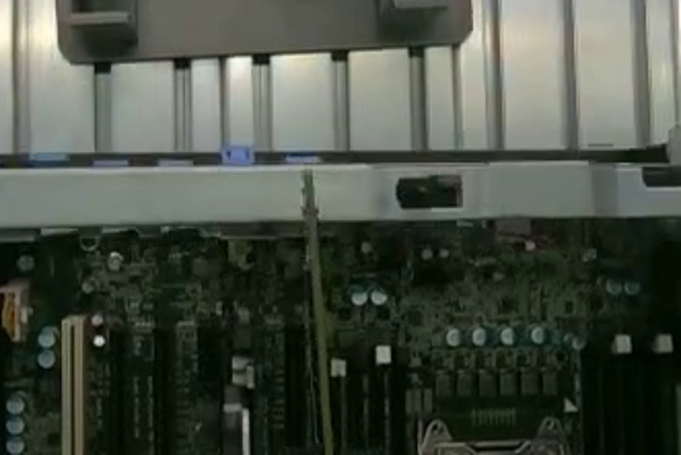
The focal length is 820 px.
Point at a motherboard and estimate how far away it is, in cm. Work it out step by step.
Pixel: (163, 377)
Opposite edges: (4, 407), (606, 382)
Apparent span = √((606 - 4)² + (407 - 382)²) = 603 px
True span ≈ 28.5 cm
Depth = focal length · true span / apparent span = 820 · 28.5 / 603 = 38.8 cm
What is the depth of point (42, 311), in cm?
37.9
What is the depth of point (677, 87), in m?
0.42
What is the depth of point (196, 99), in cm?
40.9
